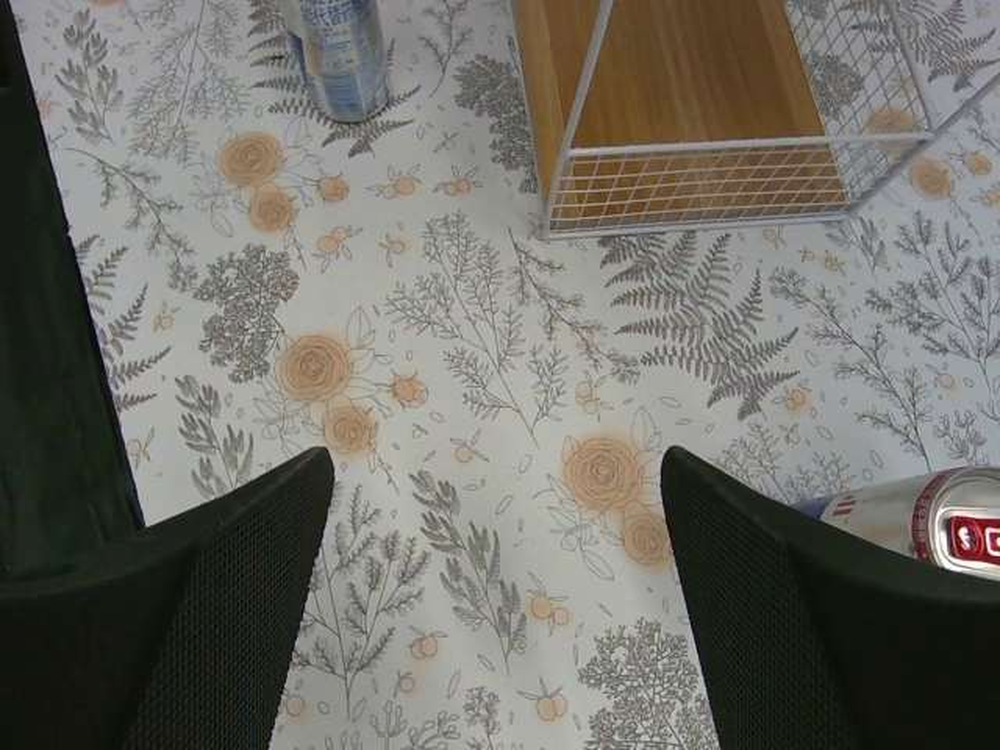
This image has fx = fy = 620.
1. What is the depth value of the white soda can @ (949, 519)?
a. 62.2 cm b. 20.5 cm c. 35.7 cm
b. 20.5 cm
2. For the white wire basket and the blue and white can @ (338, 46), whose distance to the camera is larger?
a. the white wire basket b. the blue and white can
a. the white wire basket
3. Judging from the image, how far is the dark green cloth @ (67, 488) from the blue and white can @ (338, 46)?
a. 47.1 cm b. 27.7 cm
b. 27.7 cm
